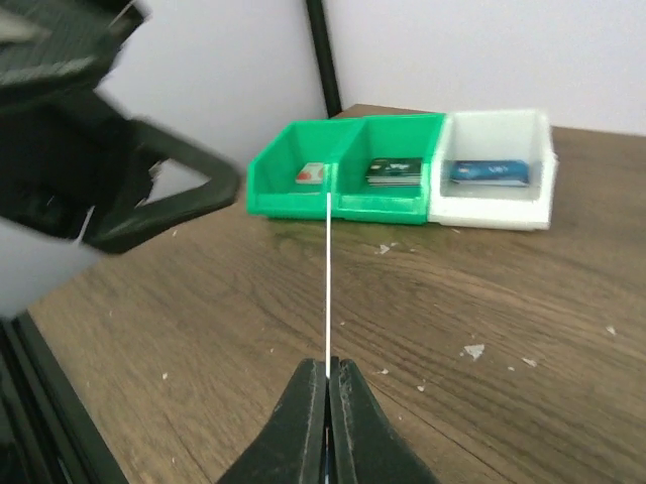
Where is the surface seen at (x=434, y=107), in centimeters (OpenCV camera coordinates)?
(21.5, -25.5, 74.2)

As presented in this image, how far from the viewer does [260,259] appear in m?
0.49

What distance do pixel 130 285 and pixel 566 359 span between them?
19.21 inches

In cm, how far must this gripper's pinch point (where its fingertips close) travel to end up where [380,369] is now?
26.0

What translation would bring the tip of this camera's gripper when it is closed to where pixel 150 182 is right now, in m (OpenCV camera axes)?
(-0.086, -0.064, 0.098)

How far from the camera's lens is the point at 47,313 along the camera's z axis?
50.1 cm

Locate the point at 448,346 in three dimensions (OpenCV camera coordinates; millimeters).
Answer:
(111, 91, 342)

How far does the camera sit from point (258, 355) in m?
0.38

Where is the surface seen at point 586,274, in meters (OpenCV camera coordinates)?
(0.253, 0.031, 0.371)

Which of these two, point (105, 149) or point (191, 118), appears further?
point (191, 118)

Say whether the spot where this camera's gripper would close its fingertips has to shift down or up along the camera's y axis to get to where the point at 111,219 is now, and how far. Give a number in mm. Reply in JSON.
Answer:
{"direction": "up", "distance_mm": 44}

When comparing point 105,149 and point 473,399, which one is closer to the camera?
point 105,149

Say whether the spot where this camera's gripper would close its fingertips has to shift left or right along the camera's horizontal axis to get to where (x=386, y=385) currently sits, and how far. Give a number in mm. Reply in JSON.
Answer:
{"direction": "right", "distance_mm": 52}

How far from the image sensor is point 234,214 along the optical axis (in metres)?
0.60

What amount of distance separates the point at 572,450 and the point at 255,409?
9.25 inches

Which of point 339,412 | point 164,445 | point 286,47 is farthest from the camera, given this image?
point 286,47

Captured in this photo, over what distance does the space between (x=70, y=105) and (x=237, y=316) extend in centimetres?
29.6

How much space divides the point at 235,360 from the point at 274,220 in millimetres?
233

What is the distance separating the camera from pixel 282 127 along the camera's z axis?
825 millimetres

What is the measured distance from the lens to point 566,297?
35.5cm

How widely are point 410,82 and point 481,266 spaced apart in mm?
472

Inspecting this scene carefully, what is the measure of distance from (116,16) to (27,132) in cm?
6.9

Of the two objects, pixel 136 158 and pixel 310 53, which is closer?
pixel 136 158

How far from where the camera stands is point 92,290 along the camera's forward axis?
0.52 metres

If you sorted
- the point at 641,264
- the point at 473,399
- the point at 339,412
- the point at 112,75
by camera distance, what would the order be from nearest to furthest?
1. the point at 339,412
2. the point at 473,399
3. the point at 641,264
4. the point at 112,75

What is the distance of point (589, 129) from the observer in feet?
1.90

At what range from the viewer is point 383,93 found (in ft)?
2.64
